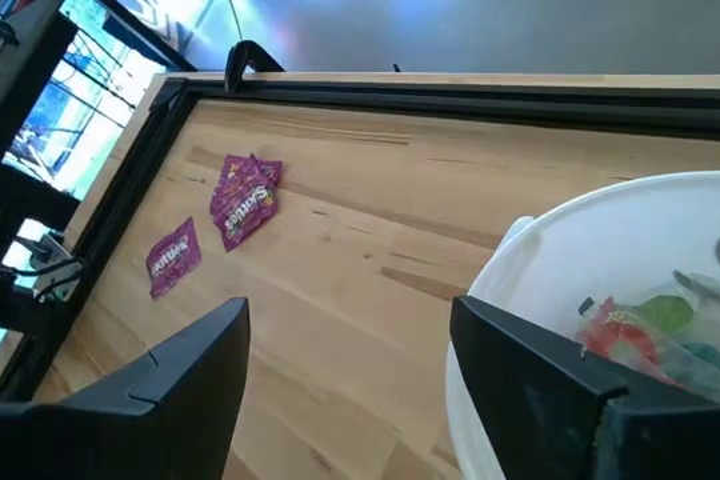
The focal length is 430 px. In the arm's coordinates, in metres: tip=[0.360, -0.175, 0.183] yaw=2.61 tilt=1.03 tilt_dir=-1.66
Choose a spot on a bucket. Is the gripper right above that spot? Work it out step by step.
Bucket: at (604, 247)
Where the gripper would land: (531, 410)
Error right in the image ≈ 0.058 m
Error up in the image ≈ 0.044 m
Image right, in the arm's axes = (cos(yaw), sin(yaw)) = (cos(2.61), sin(2.61)) = (-0.862, 0.507)
Image up, in the arm's axes = (-sin(yaw), cos(yaw)) = (-0.507, -0.862)
Move = error right × image right + error up × image up = 0.058 × (-0.862, 0.507) + 0.044 × (-0.507, -0.862) = (-0.072, -0.009) m
Goal = tip + move = (0.360, -0.175) + (-0.072, -0.009) = (0.288, -0.184) m
Length of the move = √((-0.072)² + (-0.009)²) = 0.073 m
Lined up (within 0.02 m)? 0.073 ≥ 0.02, so no
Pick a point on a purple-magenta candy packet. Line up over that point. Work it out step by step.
Purple-magenta candy packet: at (174, 255)
Where the gripper would land: (531, 410)
Error right in the image ≈ -0.340 m
Error up in the image ≈ 0.198 m
Image right, in the arm's axes = (cos(yaw), sin(yaw)) = (cos(2.61), sin(2.61)) = (-0.862, 0.507)
Image up, in the arm's axes = (-sin(yaw), cos(yaw)) = (-0.507, -0.862)
Move = error right × image right + error up × image up = -0.340 × (-0.862, 0.507) + 0.198 × (-0.507, -0.862) = (0.193, -0.343) m
Goal = tip + move = (0.360, -0.175) + (0.193, -0.343) = (0.553, -0.518) m
Length of the move = √(0.193² + (-0.343)²) = 0.394 m
Already lined up (within 0.02 m)? 0.394 ≥ 0.02, so no
